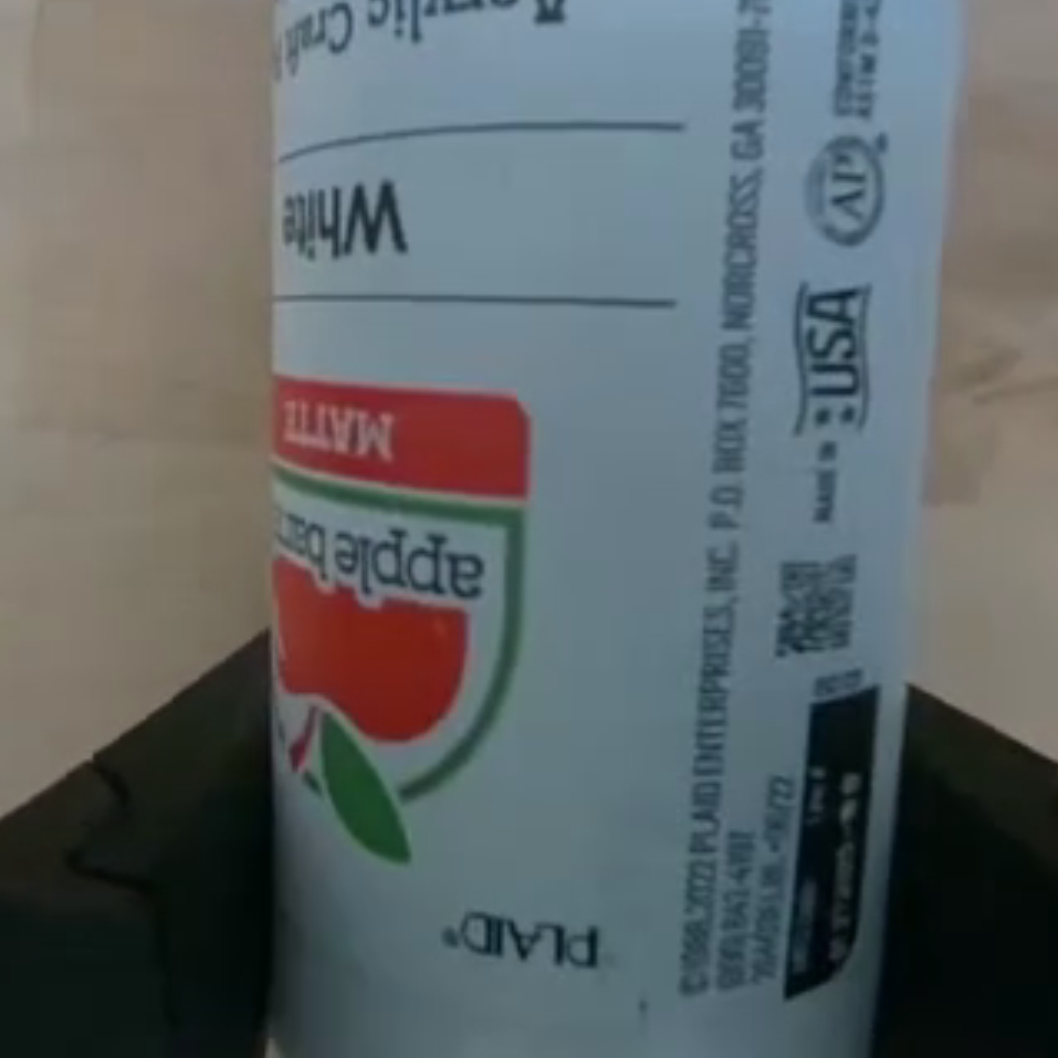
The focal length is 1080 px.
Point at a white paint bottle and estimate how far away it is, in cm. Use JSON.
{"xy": [601, 439], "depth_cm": 6.1}
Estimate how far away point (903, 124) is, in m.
0.06
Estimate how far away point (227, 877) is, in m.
0.07
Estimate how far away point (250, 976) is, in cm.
7.8
